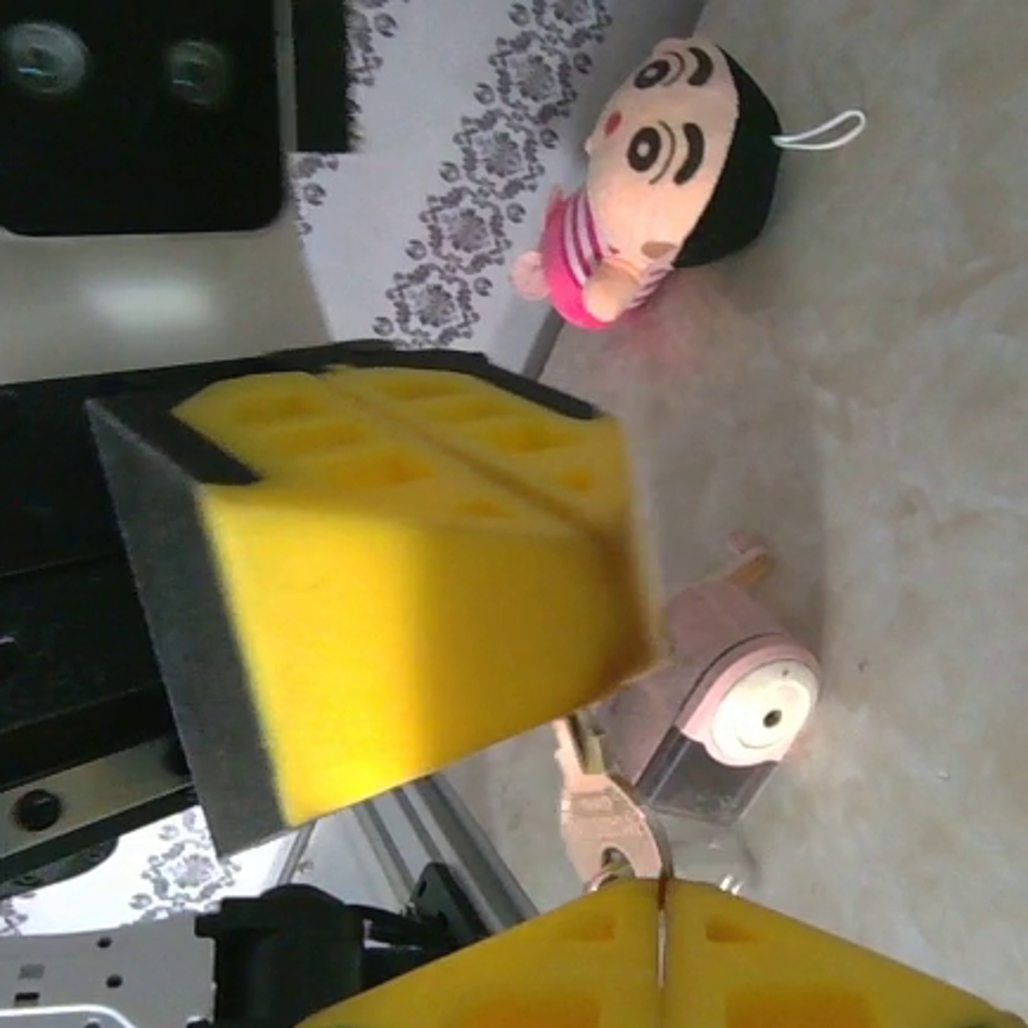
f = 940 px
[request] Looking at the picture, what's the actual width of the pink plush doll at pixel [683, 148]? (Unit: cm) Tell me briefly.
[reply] roughly 10.3 centimetres
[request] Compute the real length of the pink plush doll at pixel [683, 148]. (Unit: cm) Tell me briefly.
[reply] 16.1 centimetres.
